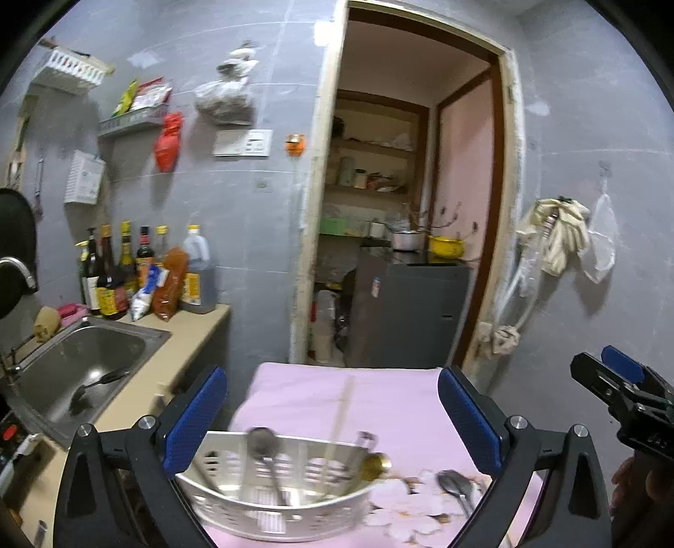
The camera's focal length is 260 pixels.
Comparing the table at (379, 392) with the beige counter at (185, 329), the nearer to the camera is the table.
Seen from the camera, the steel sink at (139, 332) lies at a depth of 21 inches.
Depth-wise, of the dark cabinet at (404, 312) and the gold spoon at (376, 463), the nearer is the gold spoon.
